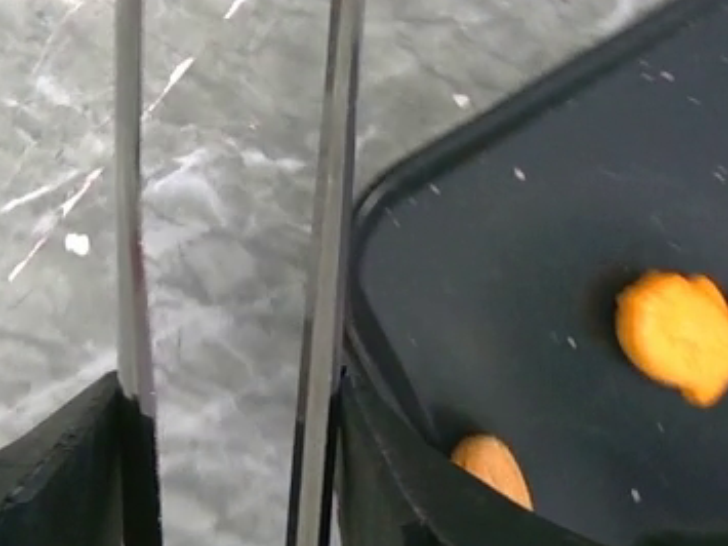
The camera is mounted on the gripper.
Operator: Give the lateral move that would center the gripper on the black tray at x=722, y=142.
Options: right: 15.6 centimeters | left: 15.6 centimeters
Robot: right: 15.6 centimeters
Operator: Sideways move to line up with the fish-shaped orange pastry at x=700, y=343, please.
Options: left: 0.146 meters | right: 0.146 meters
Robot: right: 0.146 meters
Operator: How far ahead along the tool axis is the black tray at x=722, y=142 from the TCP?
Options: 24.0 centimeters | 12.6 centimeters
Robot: 12.6 centimeters
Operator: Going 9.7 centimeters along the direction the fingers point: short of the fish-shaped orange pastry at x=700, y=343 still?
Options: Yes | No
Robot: No
